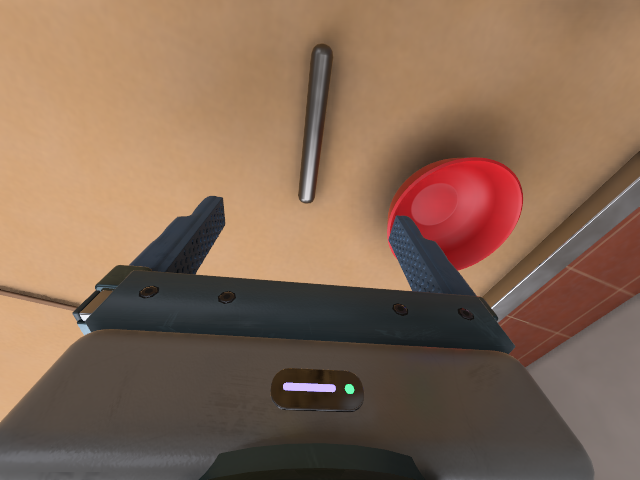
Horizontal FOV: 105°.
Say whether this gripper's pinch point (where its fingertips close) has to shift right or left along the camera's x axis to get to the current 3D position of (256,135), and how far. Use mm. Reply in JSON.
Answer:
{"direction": "left", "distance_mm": 48}

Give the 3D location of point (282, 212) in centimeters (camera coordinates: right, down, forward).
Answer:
(-3.8, -2.8, 24.9)

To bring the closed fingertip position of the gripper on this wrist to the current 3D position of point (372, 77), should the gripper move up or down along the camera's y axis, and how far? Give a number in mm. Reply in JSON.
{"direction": "up", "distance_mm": 111}

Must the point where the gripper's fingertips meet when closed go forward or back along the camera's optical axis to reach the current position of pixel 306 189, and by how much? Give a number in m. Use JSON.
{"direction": "forward", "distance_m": 0.056}

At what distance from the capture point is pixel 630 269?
1.353 meters

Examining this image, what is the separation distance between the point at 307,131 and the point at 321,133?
0.037 feet

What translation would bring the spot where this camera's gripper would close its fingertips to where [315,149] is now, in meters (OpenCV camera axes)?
(0.002, -0.060, 0.038)

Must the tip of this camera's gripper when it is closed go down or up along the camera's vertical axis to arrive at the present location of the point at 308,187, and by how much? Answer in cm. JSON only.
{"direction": "up", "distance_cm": 3.3}

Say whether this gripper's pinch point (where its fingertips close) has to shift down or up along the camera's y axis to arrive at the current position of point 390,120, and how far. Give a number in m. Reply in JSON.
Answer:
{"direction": "up", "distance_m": 0.086}

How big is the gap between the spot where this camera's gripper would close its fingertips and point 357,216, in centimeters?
10.1

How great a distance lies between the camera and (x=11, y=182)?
22.6cm

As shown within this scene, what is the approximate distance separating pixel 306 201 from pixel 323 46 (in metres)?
0.113

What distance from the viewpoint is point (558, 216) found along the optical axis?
0.258 meters

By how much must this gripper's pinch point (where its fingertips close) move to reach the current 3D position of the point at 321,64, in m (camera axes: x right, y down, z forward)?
(0.007, -0.108, 0.007)

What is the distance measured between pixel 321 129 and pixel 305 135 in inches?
0.53

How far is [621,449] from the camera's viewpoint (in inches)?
52.35

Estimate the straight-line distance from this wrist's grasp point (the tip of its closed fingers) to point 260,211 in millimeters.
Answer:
101

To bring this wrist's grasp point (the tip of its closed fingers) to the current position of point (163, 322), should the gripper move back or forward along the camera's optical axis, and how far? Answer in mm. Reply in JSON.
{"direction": "back", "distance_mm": 103}

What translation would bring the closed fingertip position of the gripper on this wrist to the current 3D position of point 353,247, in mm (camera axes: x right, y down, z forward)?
(43, 22, 110)

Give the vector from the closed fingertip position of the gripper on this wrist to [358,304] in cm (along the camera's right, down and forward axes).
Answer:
(1.8, 3.3, -9.0)
